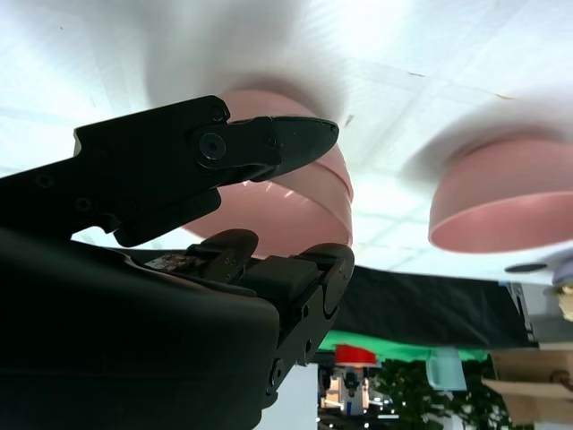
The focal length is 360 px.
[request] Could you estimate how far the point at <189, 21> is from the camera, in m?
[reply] 0.170 m.
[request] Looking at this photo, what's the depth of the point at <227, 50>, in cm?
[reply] 18.6 cm.
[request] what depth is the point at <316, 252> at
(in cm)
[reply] 14.8 cm.
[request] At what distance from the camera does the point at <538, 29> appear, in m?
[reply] 0.170 m.
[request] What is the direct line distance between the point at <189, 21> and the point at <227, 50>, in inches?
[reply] 0.9 in.
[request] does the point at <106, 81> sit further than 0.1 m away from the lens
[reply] Yes.
